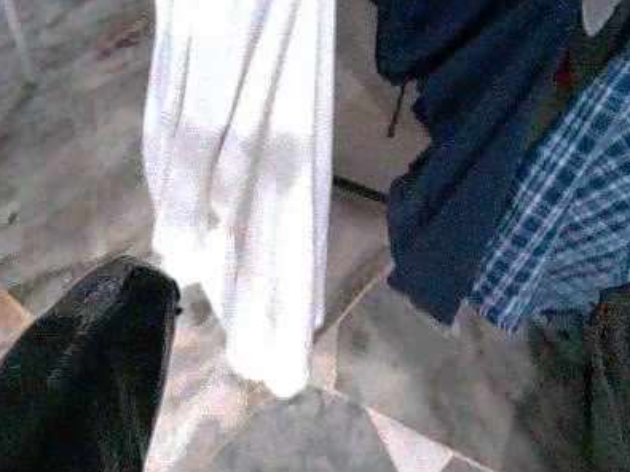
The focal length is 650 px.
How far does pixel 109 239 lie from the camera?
97.6cm

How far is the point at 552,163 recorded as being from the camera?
0.431 meters

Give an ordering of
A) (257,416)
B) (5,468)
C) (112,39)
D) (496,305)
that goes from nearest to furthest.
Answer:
1. (5,468)
2. (496,305)
3. (257,416)
4. (112,39)

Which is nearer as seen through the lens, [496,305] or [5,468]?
[5,468]

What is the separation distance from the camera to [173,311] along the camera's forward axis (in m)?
0.097

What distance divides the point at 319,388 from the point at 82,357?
85.7 centimetres

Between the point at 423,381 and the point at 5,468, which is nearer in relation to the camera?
the point at 5,468

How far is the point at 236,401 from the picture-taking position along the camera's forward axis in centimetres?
85.9

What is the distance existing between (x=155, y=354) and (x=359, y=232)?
102.6 cm

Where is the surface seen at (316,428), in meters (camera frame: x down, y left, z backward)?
(0.259, -0.003, -0.862)

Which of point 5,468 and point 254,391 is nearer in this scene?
point 5,468

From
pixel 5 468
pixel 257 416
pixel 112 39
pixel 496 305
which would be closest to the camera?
pixel 5 468

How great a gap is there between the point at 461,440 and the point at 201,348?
38.9 centimetres

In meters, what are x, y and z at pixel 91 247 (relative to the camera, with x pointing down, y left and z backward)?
(0.018, 0.328, -0.960)

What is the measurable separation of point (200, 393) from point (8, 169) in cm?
47.7

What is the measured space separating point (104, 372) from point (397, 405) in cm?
88.2

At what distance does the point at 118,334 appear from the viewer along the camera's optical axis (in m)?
0.075

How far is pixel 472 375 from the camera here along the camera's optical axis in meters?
0.976

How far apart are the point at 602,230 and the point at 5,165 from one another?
89.3 centimetres

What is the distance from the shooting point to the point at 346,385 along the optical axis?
2.995 feet

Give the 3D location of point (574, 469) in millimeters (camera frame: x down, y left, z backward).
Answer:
(337, -376, -909)

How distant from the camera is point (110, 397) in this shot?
72 mm

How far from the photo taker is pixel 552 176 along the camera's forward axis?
43.4 cm
